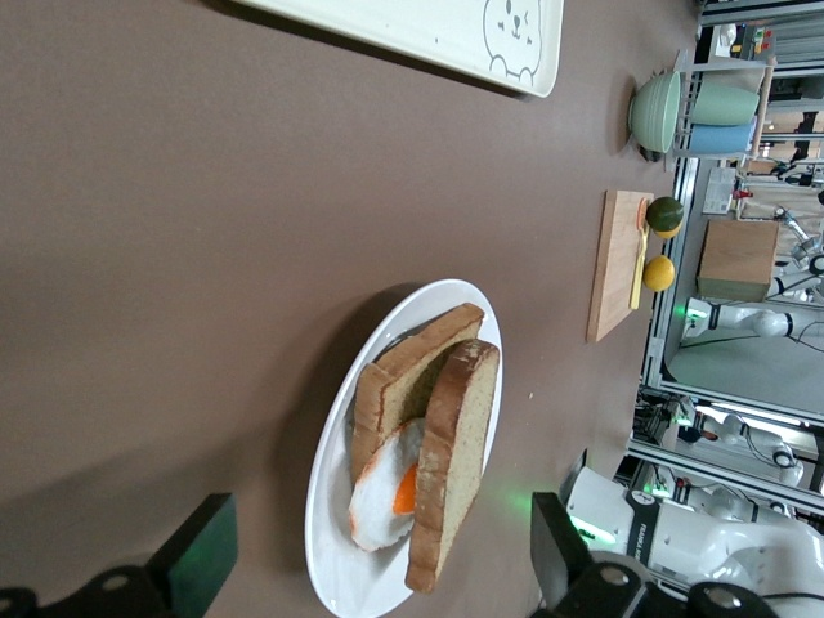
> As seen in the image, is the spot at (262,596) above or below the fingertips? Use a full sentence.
The spot at (262,596) appears below the fingertips in the image.
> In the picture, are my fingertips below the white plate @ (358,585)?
No.
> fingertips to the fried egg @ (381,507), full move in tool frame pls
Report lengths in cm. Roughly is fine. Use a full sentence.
It's 1 cm left, 6 cm down and 13 cm forward in the gripper's frame.
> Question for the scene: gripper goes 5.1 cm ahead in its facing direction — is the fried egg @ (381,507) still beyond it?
Yes.
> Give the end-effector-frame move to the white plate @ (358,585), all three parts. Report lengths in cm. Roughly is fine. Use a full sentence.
In gripper coordinates, the offset from the fingertips to the white plate @ (358,585) is 3 cm left, 12 cm down and 13 cm forward.
